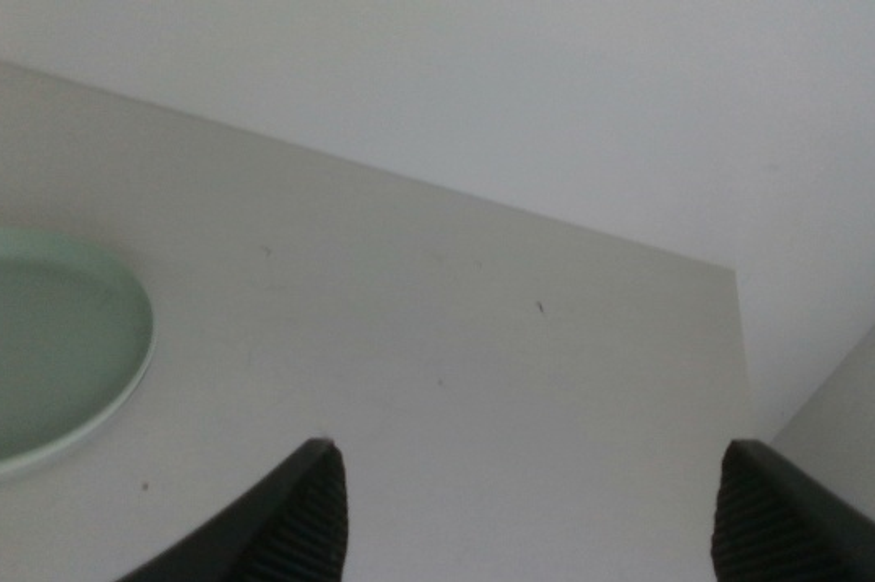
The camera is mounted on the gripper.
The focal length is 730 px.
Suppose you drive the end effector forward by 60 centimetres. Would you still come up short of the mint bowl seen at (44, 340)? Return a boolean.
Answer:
False
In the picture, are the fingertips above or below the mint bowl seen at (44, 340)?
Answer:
Below
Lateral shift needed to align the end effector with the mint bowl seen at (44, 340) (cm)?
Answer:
Left by 28.1 centimetres
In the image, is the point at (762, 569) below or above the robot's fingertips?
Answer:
Below
